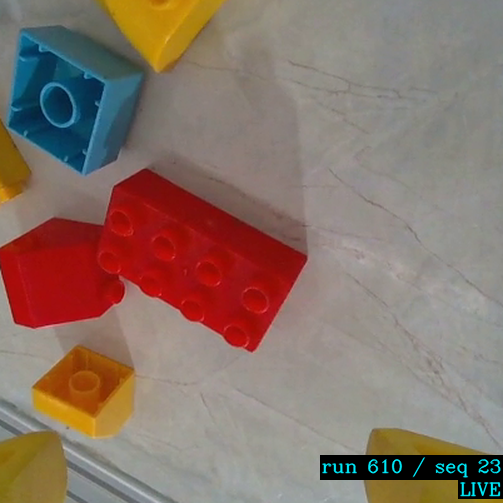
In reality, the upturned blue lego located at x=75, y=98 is 3.7 centimeters wide.
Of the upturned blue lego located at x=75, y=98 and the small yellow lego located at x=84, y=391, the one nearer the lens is the upturned blue lego.
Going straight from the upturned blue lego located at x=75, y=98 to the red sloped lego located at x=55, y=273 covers 6.2 centimeters.
